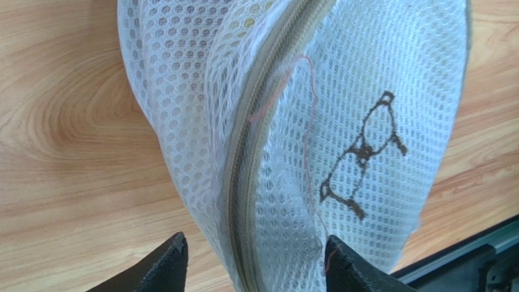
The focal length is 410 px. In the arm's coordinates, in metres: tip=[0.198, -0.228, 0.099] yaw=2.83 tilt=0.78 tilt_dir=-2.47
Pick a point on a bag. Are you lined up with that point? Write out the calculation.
Bag: at (297, 59)
Where the gripper would land if lowered straight down: (255, 243)
Offset right in the image: about 0.005 m
Offset up in the image: about 0.064 m
Image right, in the arm's axes = (cos(yaw), sin(yaw)) = (cos(2.83), sin(2.83)) = (-0.952, 0.307)
Image up, in the arm's axes = (-sin(yaw), cos(yaw)) = (-0.307, -0.952)
Move = offset right * image right + offset up * image up = 0.005 * (-0.952, 0.307) + 0.064 * (-0.307, -0.952) = (-0.024, -0.059) m
Target = tip + move = (0.198, -0.228) + (-0.024, -0.059) = (0.174, -0.287) m
Length of the move = sqrt((-0.024)^2 + (-0.059)^2) = 0.064 m
Lined up (within 0.02 m)? 0.064 >= 0.02, so no
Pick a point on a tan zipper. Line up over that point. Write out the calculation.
Tan zipper: at (294, 28)
Where the gripper would land if lowered straight down: (255, 243)
Offset right in the image: about 0.003 m
Offset up in the image: about 0.072 m
Image right, in the arm's axes = (cos(yaw), sin(yaw)) = (cos(2.83), sin(2.83)) = (-0.952, 0.307)
Image up, in the arm's axes = (-sin(yaw), cos(yaw)) = (-0.307, -0.952)
Move = offset right * image right + offset up * image up = 0.003 * (-0.952, 0.307) + 0.072 * (-0.307, -0.952) = (-0.025, -0.068) m
Target = tip + move = (0.198, -0.228) + (-0.025, -0.068) = (0.173, -0.296) m
Length of the move = sqrt((-0.025)^2 + (-0.068)^2) = 0.072 m
Lined up already (within 0.02 m)? 0.072 >= 0.02, so no
